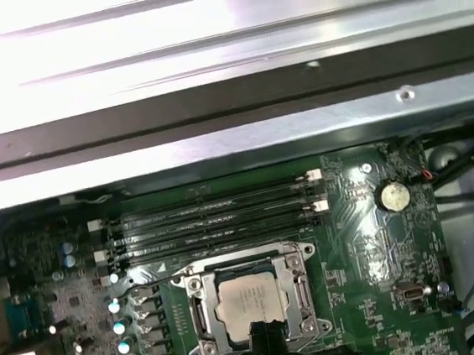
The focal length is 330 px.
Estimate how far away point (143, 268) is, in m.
0.235
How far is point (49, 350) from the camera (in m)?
0.222
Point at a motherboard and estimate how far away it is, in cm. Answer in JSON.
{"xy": [325, 245], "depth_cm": 23.6}
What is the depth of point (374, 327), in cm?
23.6
